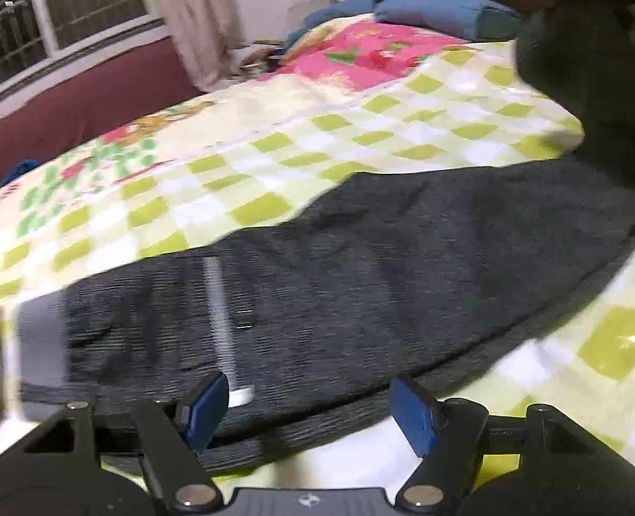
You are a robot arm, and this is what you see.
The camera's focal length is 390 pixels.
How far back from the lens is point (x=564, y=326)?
Roughly 20 cm.
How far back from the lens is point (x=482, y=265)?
Roughly 24 cm.
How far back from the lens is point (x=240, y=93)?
Roughly 93 cm.
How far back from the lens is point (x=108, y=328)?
Roughly 21 cm.
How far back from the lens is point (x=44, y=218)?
Roughly 54 cm.
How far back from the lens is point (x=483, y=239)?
Roughly 26 cm.
